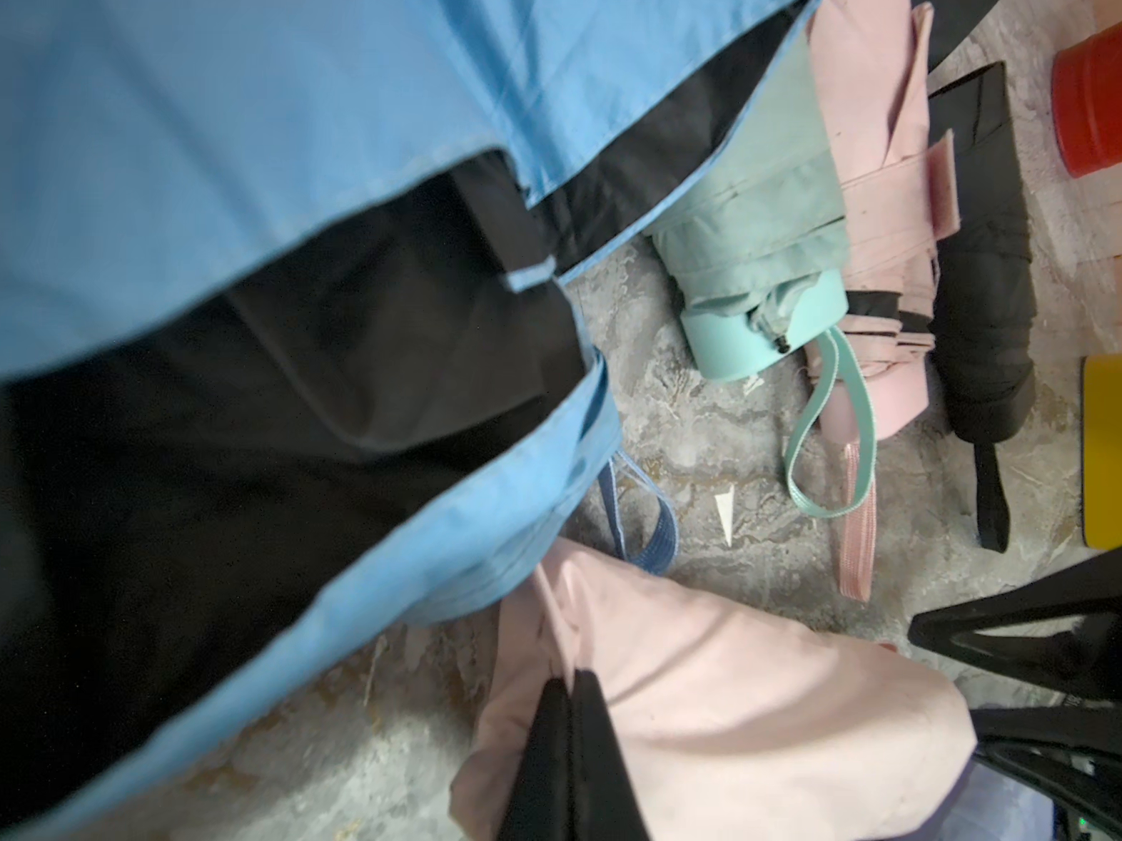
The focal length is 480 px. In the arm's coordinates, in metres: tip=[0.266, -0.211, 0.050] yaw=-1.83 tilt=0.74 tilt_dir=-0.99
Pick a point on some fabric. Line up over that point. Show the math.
Fabric: at (985, 301)
Going straight down, the gripper lands at: (499, 635)
Gap right in the picture ≈ 0.222 m
Gap up in the picture ≈ 0.108 m
Picture right, in the arm's axes = (cos(yaw), sin(yaw)) = (cos(-1.83), sin(-1.83)) = (-0.256, -0.967)
Picture up, in the arm's axes = (-sin(yaw), cos(yaw)) = (0.967, -0.256)
Move = gap right * picture right + gap up * picture up = 0.222 * (-0.256, -0.967) + 0.108 * (0.967, -0.256) = (0.048, -0.242) m
New position = tip + move = (0.266, -0.211) + (0.048, -0.242) = (0.314, -0.453) m
Distance to move = sqrt(0.048^2 + (-0.242)^2) = 0.247 m
Lined up before the move (within 0.02 m)? 0.247 >= 0.02, so no
